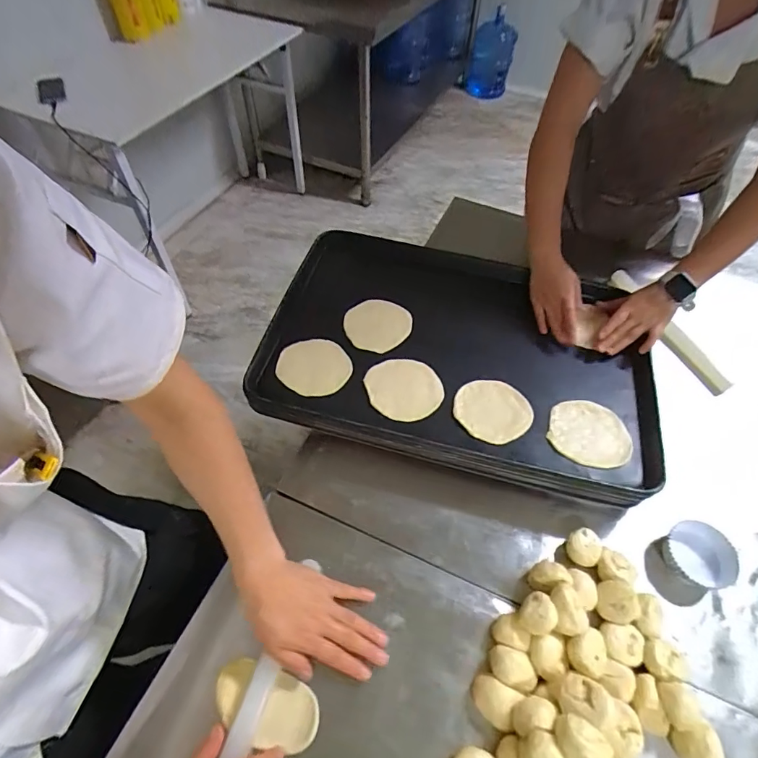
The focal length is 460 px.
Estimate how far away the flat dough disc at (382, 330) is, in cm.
76.1
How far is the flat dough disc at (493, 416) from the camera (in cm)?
67.1
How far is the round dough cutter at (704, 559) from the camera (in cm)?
59.2
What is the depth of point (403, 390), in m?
0.69
